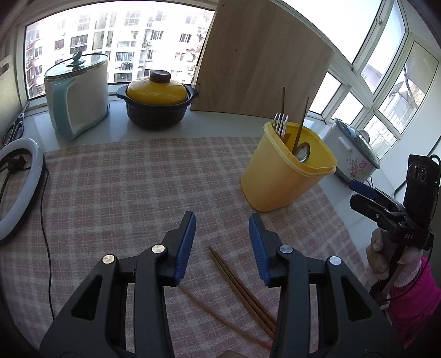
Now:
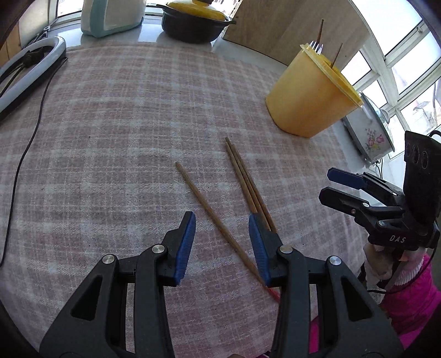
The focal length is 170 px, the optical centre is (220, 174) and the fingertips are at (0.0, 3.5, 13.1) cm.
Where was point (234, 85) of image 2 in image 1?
[207, 177]
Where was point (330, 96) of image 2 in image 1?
[298, 182]
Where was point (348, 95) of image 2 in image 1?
[314, 175]
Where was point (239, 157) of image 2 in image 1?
[222, 261]
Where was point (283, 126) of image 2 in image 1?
[261, 207]
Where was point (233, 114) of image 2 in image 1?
[211, 216]
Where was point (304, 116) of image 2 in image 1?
[278, 195]
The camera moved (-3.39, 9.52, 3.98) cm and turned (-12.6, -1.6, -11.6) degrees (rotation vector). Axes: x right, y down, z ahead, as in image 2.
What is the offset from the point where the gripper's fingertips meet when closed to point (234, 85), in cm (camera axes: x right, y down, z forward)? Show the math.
Match in image 1: (207, 177)
Lens distortion: too large to triangulate
Depth: about 28.1 cm
Right of the camera: about 2.5 cm
Down from the camera: about -16.3 cm
From the fingertips = (right, down, depth) - fingertips = (2.5, -16.3, 28.1) - (0.0, 3.5, 13.1) = (2.5, -19.8, 15.0) cm
Between the fingers? no
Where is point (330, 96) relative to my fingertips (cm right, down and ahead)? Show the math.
Match in image 1: (298, 182)
Lens distortion: too large to triangulate
Depth: about 18.6 cm
Right of the camera: about 15.6 cm
Down from the camera: about -11.1 cm
From the fingertips = (right, down, depth) - fingertips = (15.6, -11.1, 18.6) - (0.0, 3.5, 13.1) = (15.6, -14.6, 5.5) cm
Between the fingers? no
